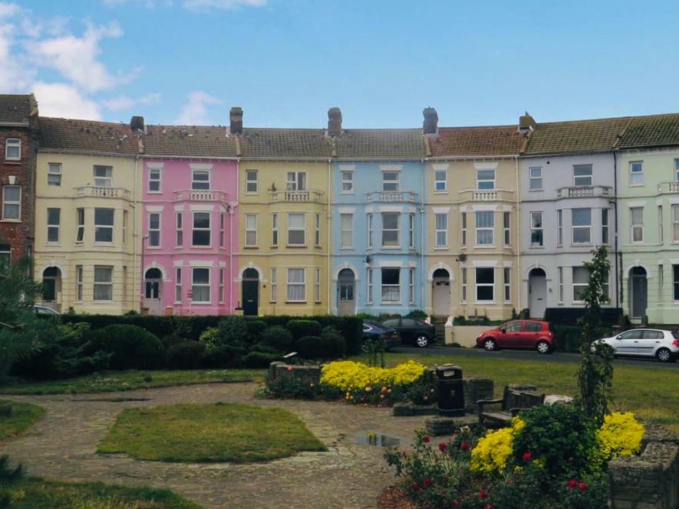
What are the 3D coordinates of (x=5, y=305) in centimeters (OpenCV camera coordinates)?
(-269, 41, 683)

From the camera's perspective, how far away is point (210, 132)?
52.8m

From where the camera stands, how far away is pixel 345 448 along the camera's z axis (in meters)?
14.8

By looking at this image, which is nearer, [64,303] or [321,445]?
[321,445]

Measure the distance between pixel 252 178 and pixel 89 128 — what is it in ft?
33.4

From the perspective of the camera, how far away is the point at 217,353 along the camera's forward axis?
96.1ft

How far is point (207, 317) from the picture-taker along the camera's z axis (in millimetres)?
31654

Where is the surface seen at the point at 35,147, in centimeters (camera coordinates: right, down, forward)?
(-1721, -607, 4790)

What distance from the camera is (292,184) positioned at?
5166 centimetres

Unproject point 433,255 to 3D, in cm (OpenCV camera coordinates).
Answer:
(562, 4, 5064)

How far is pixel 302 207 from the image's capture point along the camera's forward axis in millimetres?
50619

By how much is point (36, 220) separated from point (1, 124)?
18.6ft

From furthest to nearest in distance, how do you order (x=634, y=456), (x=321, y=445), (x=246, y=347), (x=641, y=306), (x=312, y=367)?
1. (x=641, y=306)
2. (x=246, y=347)
3. (x=312, y=367)
4. (x=321, y=445)
5. (x=634, y=456)

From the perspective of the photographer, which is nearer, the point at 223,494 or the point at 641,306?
the point at 223,494

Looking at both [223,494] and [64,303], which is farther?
[64,303]

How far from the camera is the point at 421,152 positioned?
51300mm

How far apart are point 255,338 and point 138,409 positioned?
11.2 meters

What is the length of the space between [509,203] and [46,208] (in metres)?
26.7

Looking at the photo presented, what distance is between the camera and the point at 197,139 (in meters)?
52.0

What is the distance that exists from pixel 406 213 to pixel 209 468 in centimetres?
3853

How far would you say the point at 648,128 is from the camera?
156 ft

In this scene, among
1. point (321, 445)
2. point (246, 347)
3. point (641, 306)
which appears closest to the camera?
point (321, 445)

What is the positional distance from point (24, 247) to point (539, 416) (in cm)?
4124
